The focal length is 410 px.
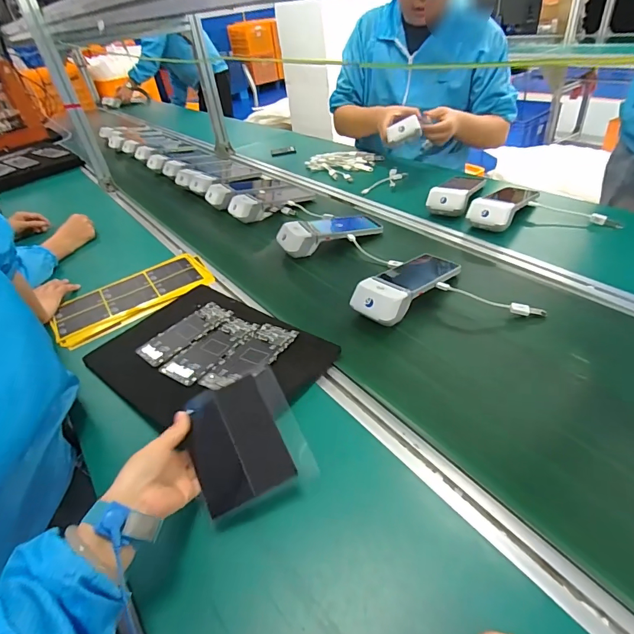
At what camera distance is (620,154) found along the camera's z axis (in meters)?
1.046

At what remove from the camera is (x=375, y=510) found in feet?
1.403

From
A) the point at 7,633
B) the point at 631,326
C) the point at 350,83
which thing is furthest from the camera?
the point at 350,83

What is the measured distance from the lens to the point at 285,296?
776 mm

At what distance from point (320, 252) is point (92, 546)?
2.118 ft

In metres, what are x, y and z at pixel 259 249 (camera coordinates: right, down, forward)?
(-0.131, -0.153, 0.934)

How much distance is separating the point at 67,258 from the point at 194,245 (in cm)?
29.2

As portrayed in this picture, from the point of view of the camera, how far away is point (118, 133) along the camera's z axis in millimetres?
1894

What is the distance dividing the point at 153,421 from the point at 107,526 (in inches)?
8.09

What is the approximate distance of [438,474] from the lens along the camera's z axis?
0.467 metres

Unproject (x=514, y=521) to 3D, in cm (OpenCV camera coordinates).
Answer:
(20.2, 20.9, 41.9)

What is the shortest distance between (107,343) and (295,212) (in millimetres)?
558

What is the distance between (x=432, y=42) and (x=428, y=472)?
131.1cm

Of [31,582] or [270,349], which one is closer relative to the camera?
[31,582]

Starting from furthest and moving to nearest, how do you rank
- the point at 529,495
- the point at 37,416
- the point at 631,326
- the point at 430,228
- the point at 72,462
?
the point at 430,228
the point at 631,326
the point at 72,462
the point at 37,416
the point at 529,495

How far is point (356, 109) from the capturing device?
1.345 meters

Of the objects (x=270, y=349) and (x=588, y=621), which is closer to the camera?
(x=588, y=621)

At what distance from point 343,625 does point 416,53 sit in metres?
1.477

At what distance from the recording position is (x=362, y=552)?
40.3cm

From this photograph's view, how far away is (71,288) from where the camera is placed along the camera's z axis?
2.846 ft

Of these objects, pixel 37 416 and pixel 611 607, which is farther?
pixel 37 416

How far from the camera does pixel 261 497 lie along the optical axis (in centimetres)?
43.8

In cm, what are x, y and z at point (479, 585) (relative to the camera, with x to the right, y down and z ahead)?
(15.0, 24.7, 37.7)
